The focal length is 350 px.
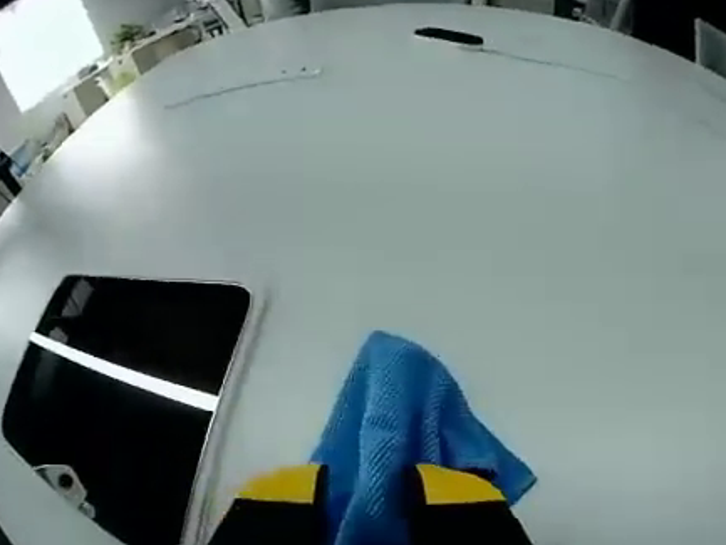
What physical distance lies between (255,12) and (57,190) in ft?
10.58

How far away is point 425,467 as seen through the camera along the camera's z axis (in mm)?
93

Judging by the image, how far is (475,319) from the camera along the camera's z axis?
0.17m

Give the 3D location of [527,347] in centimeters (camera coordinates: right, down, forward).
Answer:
(7.9, 3.4, 15.2)

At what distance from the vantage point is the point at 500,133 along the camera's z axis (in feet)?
0.90

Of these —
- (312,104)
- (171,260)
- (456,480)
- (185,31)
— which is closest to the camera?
(456,480)

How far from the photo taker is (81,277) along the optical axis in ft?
0.76

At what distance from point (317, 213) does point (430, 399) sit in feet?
0.48

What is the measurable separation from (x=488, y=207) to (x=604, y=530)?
0.636 feet

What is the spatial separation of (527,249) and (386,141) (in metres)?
0.15

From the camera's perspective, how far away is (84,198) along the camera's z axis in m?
0.34

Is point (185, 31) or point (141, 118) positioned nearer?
point (141, 118)

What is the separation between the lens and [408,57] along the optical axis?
42.5cm

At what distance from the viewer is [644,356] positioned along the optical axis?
5.40 inches

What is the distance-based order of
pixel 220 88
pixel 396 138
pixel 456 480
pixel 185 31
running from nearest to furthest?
1. pixel 456 480
2. pixel 396 138
3. pixel 220 88
4. pixel 185 31

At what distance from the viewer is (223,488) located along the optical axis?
12.6 centimetres

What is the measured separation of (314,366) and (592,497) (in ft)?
0.47

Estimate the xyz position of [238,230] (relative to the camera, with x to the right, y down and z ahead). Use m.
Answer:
(-0.085, -0.030, 0.232)

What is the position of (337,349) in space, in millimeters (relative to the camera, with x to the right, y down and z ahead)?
(-12, 37, 165)

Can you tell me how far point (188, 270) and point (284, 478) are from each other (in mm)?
175

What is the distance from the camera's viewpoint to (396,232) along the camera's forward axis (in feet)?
0.69

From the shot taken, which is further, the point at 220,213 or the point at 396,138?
the point at 396,138
